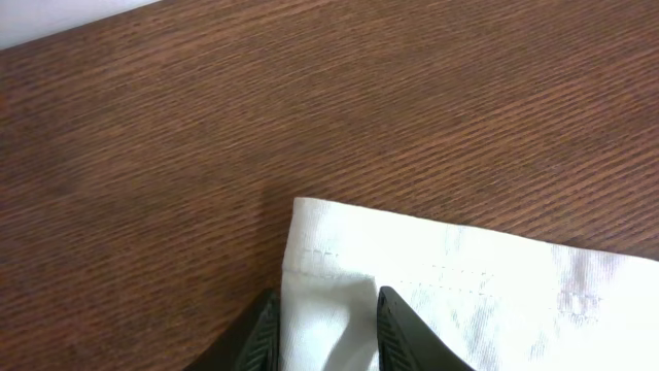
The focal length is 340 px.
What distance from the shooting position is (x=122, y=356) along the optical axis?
10.1 cm

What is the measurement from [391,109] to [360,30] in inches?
1.38

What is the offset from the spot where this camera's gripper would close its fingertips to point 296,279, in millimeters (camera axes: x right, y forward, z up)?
(-9, 4, 6)

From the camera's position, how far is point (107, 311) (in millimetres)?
103

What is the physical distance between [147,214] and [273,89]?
6.1 centimetres

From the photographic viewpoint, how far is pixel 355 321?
0.097 metres

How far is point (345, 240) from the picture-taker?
102mm

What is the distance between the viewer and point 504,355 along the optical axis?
9.8cm

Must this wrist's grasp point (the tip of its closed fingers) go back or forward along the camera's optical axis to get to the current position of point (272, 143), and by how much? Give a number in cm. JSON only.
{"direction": "forward", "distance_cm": 2.2}

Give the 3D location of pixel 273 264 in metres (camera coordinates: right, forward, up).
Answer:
(-0.019, 0.108, -0.025)

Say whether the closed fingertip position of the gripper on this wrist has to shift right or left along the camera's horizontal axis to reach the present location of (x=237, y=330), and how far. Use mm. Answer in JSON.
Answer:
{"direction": "left", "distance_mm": 18}

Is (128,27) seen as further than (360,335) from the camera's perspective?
Yes

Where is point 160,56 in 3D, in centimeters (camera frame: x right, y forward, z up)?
(-6.4, 12.5, 4.9)

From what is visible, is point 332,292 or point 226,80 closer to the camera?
point 332,292

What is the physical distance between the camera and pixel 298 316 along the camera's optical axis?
0.096 metres

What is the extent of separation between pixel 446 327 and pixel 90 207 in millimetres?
121

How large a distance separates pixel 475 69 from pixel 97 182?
141 mm

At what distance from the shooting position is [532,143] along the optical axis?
0.389 ft

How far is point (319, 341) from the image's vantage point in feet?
0.311

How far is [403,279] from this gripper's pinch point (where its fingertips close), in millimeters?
24

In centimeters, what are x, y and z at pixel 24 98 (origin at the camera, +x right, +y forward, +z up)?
(-11.1, 12.0, 3.2)

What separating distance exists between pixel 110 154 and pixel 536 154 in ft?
0.491

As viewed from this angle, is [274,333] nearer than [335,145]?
Yes

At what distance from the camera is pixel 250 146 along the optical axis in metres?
0.117
